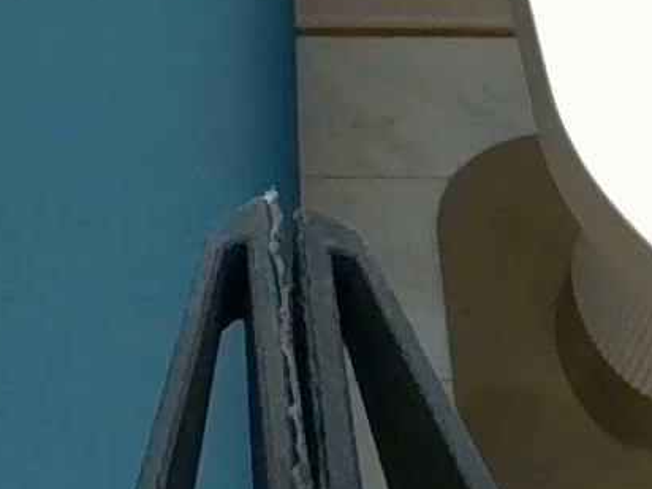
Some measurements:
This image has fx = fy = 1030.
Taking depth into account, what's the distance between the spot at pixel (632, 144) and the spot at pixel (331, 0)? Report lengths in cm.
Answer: 122.0 centimeters
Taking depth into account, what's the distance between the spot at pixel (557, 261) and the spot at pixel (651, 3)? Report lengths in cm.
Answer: 87.6 centimeters
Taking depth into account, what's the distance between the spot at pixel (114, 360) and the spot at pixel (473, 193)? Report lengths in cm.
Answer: 81.5 centimeters
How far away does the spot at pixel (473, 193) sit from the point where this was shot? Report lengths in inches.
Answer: 53.1 inches
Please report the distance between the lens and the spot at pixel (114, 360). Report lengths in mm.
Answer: 604 millimeters
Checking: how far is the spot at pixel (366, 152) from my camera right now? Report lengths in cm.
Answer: 140.6 centimeters
